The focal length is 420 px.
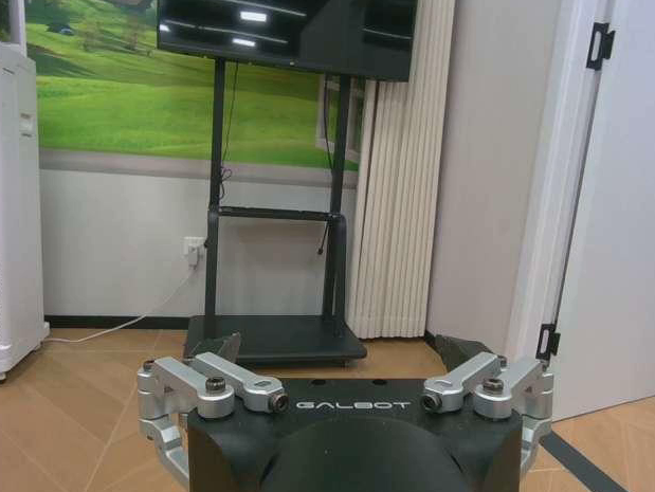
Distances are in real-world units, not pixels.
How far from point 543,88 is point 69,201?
1837mm

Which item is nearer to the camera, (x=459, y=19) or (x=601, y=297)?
(x=601, y=297)

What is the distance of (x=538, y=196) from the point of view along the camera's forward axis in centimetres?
130.3

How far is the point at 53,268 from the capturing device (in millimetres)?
1745

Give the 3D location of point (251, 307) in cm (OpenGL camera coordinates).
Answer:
(-36.1, -29.1, -195.4)

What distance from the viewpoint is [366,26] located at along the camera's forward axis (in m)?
1.600

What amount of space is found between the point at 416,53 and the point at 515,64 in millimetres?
455

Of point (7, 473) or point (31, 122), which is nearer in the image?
point (7, 473)

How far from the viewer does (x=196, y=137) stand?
1.767 meters

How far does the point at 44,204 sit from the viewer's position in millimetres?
1692

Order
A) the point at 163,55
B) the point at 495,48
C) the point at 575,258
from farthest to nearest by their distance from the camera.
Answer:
the point at 163,55 > the point at 495,48 > the point at 575,258

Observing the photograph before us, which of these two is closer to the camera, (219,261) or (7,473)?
(7,473)

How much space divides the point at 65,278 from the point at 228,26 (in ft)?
4.097

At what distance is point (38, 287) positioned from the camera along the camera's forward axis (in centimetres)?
147.5

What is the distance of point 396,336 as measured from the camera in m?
2.042

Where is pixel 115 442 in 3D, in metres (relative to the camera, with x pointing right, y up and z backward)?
(-0.576, -0.537, -1.105)

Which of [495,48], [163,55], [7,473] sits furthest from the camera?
[163,55]

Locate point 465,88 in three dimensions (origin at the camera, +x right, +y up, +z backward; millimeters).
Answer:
(569, 654, -1726)

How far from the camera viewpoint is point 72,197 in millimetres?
1708

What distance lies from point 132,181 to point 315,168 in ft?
2.611

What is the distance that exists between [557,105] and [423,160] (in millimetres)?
652

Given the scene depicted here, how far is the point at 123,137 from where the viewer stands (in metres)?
1.707

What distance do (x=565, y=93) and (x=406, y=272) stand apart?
95.5cm
